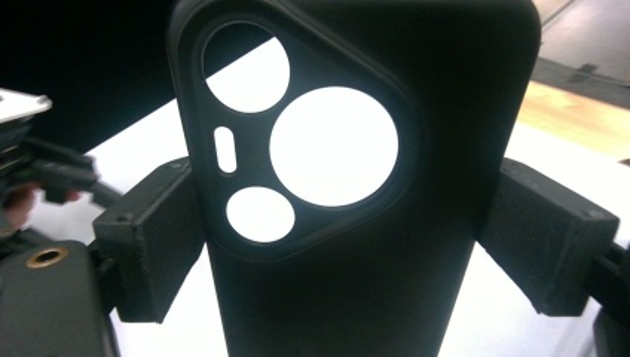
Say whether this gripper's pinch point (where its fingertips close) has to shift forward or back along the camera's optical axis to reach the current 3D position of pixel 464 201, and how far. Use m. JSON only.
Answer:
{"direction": "back", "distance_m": 0.026}

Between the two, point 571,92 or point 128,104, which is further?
point 128,104

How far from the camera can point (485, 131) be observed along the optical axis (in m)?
0.08

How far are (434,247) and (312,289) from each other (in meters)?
0.04

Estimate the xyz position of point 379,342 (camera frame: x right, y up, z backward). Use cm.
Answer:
(2.2, -5.5, -10.8)

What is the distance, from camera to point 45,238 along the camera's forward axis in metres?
0.24

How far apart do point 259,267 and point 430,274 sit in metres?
0.05

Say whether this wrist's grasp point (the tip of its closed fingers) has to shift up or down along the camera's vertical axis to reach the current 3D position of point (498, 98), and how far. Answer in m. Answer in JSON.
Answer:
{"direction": "up", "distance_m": 0.025}

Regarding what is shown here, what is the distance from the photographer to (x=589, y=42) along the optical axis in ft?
1.44

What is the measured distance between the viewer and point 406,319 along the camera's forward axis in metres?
0.10

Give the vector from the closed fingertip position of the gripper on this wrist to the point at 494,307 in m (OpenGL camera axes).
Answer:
(0.127, -0.091, -0.131)

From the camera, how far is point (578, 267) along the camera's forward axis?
67 mm

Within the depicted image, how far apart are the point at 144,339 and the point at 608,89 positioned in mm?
567

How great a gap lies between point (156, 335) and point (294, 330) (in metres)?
0.24

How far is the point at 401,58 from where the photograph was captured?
73 millimetres

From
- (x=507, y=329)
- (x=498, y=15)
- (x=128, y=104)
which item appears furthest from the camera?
(x=128, y=104)

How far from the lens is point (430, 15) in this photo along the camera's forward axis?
0.07 meters

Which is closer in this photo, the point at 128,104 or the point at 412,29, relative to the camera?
the point at 412,29

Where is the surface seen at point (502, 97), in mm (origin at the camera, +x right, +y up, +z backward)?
(45, 19, -76)

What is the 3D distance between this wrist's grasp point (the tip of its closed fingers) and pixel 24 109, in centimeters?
27.2

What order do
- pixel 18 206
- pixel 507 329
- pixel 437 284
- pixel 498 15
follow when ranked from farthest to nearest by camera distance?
pixel 18 206
pixel 507 329
pixel 437 284
pixel 498 15

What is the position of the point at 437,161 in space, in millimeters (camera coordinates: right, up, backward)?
(31, 4, -83)

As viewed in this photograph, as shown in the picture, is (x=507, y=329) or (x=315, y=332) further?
(x=507, y=329)

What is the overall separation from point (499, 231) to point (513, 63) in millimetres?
42

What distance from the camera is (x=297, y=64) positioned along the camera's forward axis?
0.245 feet

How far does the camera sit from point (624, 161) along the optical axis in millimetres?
319

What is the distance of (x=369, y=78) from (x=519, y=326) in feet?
0.80
